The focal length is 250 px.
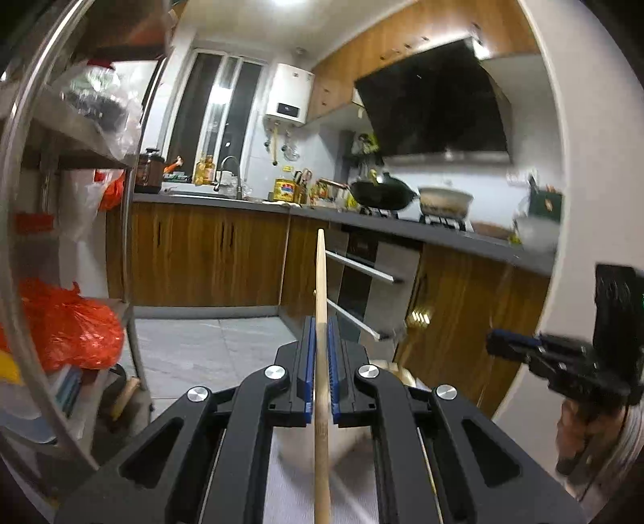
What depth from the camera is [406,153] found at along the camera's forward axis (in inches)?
53.38

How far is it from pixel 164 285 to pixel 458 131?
1868 millimetres

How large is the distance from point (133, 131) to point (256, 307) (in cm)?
143.5

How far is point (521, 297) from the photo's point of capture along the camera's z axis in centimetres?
43.8

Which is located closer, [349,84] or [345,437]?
[345,437]

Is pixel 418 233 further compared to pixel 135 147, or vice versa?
pixel 418 233

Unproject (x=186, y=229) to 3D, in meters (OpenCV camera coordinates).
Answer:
(-0.788, -0.207, 1.310)

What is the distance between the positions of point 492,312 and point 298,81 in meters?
2.189

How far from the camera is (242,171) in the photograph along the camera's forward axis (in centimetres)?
196.3

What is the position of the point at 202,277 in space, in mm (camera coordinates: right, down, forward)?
(-730, 85, 1429)

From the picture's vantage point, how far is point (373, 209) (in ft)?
4.310

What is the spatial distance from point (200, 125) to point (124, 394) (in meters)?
2.052

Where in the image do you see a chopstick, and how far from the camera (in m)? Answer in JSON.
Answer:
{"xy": [321, 306], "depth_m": 0.136}

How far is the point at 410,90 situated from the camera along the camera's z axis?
1016 millimetres

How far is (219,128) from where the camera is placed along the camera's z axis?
181.2 cm

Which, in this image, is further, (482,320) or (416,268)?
(416,268)

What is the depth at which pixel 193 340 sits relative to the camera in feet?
4.084

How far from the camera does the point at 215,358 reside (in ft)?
3.754
